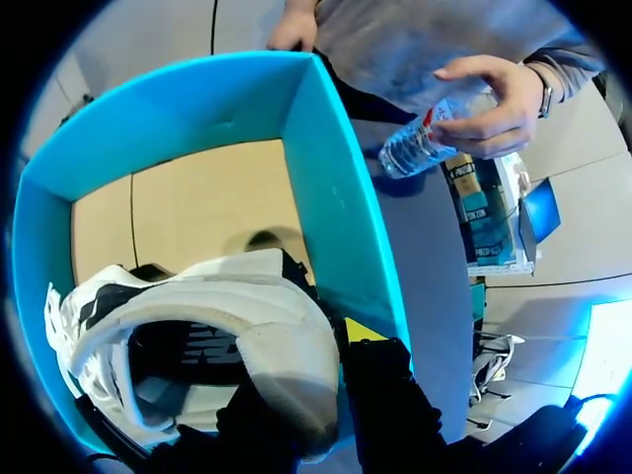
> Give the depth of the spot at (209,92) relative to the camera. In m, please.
Close to 0.122 m.
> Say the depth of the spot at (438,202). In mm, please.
Somewhere near 350 mm.
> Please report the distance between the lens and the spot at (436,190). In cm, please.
Its depth is about 35.3 cm.
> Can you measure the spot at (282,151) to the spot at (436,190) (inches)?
11.3 in
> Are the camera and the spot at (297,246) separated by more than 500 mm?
no
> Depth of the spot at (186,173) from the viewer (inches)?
About 7.6 in from the camera.
